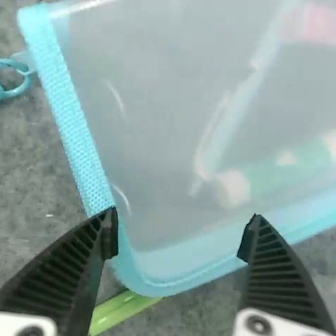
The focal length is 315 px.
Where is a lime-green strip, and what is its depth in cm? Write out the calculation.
Pixel: (122, 308)
Edge pixels: (115, 296), (127, 318)
Span in the image = √((127 - 115)² + (318 - 296)²) = 25 px
Physical span ≈ 1.3 cm
Distance = focal length · physical span / span in the image = 315 · 1.3 / 25 = 16.4 cm
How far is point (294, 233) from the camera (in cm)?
16.7
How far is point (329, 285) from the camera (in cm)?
18.6
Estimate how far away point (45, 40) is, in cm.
13.6
